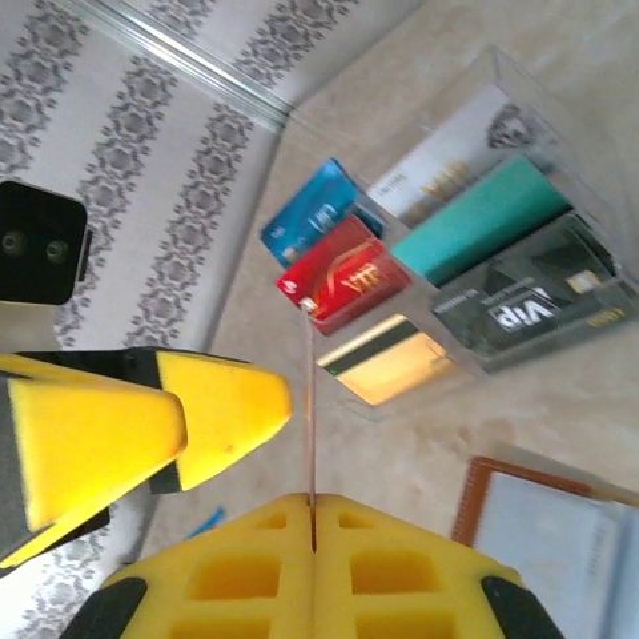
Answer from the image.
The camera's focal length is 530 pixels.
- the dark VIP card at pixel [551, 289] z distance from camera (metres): 0.24
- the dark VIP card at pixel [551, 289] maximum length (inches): 3
